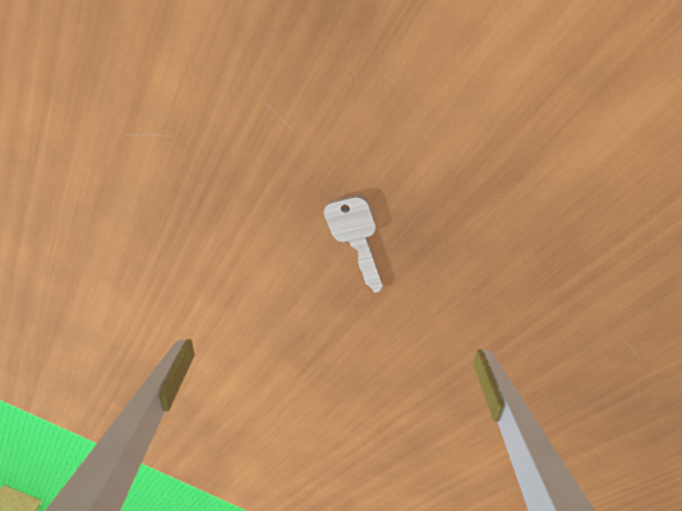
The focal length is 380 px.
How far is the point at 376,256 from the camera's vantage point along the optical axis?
17.4cm

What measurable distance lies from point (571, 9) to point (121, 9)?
0.153 m

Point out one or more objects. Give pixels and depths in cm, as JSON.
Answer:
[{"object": "key", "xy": [355, 233], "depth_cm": 16.5}]

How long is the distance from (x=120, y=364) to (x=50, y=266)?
7.8cm

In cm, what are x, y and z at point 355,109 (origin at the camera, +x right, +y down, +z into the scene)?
(0.6, -5.6, 13.7)

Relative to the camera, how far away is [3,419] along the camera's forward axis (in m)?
1.964

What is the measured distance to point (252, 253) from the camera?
184mm

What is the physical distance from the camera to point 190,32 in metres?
0.131

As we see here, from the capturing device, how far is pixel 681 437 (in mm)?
212

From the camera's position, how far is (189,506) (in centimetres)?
220.1

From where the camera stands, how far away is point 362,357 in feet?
0.703

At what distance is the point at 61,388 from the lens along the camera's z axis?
11.00 inches

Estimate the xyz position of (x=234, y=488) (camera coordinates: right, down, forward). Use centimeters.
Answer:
(-8.6, 18.6, 32.5)
